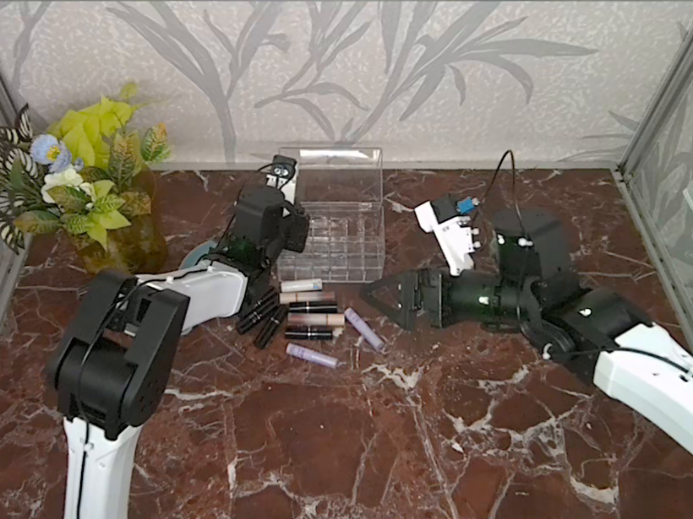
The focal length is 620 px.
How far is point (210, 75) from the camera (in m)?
1.114
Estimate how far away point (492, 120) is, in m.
1.203
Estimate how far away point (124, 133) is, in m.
0.984
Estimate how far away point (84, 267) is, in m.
1.056
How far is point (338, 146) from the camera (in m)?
1.243
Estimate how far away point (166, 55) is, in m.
1.083
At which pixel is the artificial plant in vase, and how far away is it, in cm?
(82, 181), 89.2 cm
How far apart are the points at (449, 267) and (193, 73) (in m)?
0.641
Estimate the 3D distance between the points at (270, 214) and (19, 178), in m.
0.382
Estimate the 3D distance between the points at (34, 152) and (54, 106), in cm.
31.4
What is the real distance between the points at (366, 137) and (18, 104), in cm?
65.4
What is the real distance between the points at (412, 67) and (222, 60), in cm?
33.8
